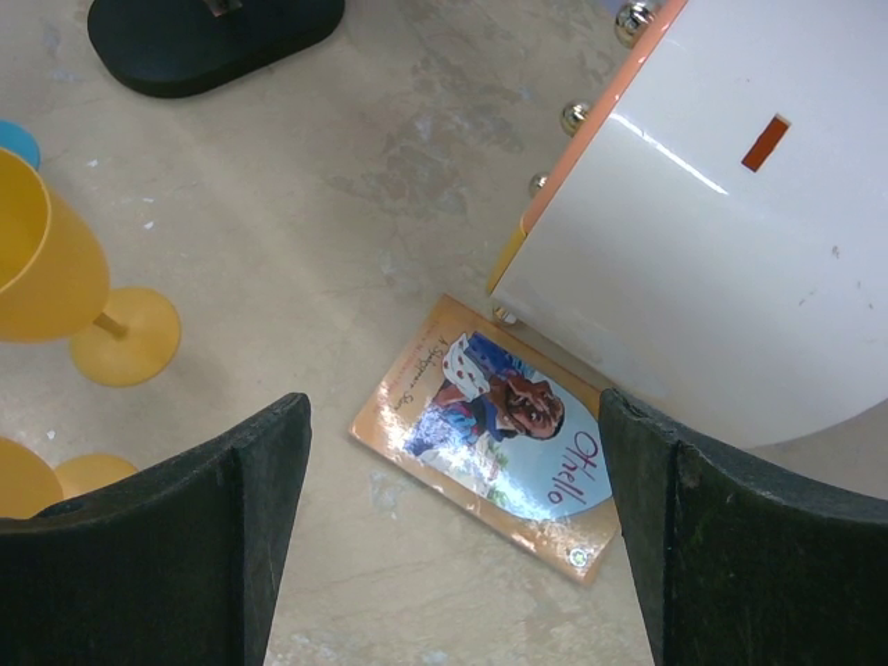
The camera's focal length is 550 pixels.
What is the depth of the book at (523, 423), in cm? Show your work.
True size ≈ 12.8 cm
Opposite edges: (466, 511), (560, 368)
Apparent size = √((560 − 466)² + (511 − 368)²) = 171 px
Distance = focal length × true size ÷ apparent size = 550 × 12.8 ÷ 171 = 41.2 cm
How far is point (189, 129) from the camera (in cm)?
44.5
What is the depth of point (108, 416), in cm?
37.4
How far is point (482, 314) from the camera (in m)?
0.430
